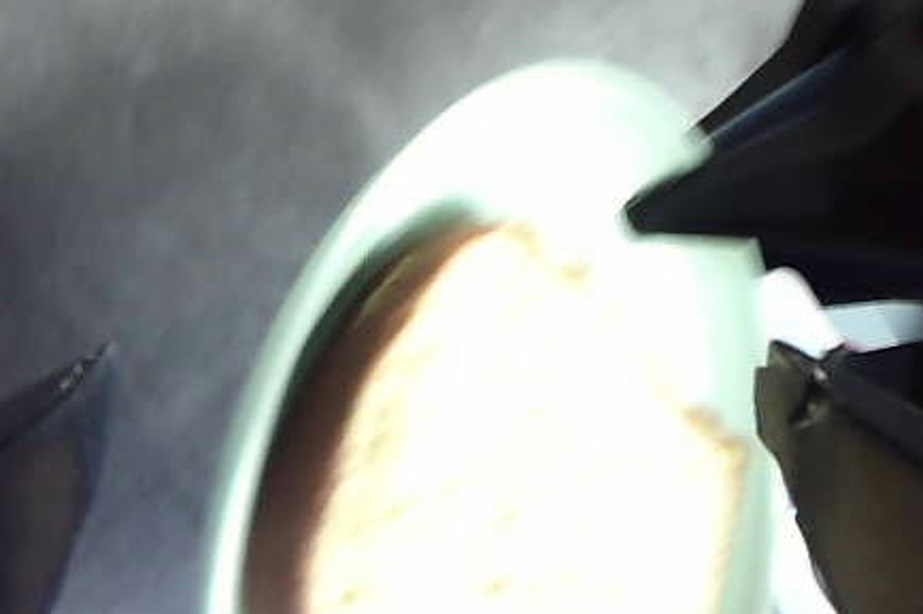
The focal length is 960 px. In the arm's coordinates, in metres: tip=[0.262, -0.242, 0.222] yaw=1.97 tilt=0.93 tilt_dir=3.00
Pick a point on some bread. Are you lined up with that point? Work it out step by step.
Bread: at (513, 502)
Spot straight below the gripper: (377, 394)
Error right in the image ≈ 0.031 m
Error up in the image ≈ -0.013 m
Image right, in the arm's axes = (cos(yaw), sin(yaw)) = (cos(1.97), sin(1.97)) = (-0.389, 0.921)
Image up, in the arm's axes = (-sin(yaw), cos(yaw)) = (-0.921, -0.389)
Move = error right * image right + error up * image up = 0.031 * (-0.389, 0.921) + (-0.013) * (-0.921, -0.389) = (0.000, 0.034) m
Target = tip + move = (0.262, -0.242) + (0.000, 0.034) = (0.262, -0.208) m
Distance to move = sqrt(0.000^2 + 0.034^2) = 0.034 m
Lined up (within 0.02 m)? 0.034 >= 0.02, so no
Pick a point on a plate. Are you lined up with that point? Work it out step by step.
Plate: at (279, 394)
Spot straight below the gripper: (377, 394)
Error right in the image ≈ -0.013 m
Error up in the image ≈ 0.000 m
Image right, in the arm's axes = (cos(yaw), sin(yaw)) = (cos(1.97), sin(1.97)) = (-0.389, 0.921)
Image up, in the arm's axes = (-sin(yaw), cos(yaw)) = (-0.921, -0.389)
Move = error right * image right + error up * image up = -0.013 * (-0.389, 0.921) + 0.000 * (-0.921, -0.389) = (0.005, -0.012) m
Target = tip + move = (0.262, -0.242) + (0.005, -0.012) = (0.267, -0.254) m
Distance to move = sqrt(0.005^2 + (-0.012)^2) = 0.013 m
Lined up (within 0.02 m)? 0.013 < 0.02, so yes
